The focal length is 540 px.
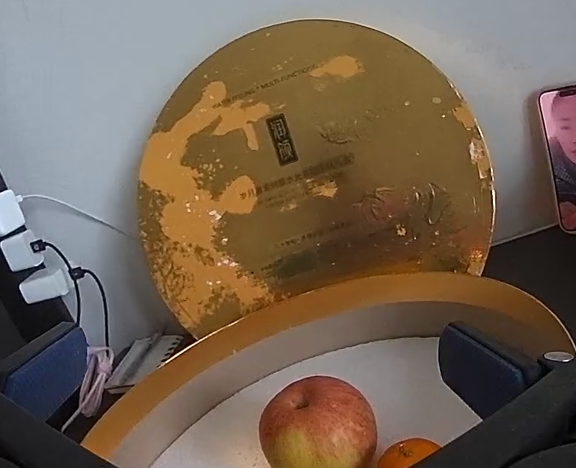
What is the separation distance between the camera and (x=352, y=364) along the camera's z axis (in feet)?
1.557

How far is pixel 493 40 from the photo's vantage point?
1.722 feet

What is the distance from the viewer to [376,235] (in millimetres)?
502

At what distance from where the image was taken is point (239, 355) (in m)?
0.499

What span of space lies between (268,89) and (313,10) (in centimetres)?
10.7

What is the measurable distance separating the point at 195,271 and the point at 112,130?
21.6cm

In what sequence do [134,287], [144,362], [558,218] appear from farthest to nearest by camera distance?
1. [134,287]
2. [144,362]
3. [558,218]

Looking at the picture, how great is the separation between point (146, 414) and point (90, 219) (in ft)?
1.049

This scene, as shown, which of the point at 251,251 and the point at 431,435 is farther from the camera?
the point at 251,251

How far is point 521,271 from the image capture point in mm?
527

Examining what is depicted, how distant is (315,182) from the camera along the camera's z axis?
20.25 inches

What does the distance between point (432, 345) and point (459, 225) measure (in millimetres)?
112

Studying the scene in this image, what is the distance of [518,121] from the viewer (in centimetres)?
55.2

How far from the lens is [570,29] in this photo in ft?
1.653

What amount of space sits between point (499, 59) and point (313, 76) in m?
0.206

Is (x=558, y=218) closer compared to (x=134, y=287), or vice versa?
(x=558, y=218)

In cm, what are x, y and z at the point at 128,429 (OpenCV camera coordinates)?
(-13.3, 16.8, 43.2)

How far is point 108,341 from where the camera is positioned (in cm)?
74.3

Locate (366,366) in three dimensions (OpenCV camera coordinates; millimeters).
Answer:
(69, 116, 465)

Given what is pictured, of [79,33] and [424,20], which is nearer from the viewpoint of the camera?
[424,20]

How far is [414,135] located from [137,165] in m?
0.336

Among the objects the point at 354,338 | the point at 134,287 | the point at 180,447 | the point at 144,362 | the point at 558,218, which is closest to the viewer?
the point at 180,447

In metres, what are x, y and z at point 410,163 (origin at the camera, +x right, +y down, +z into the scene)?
(0.112, -0.063, 0.490)
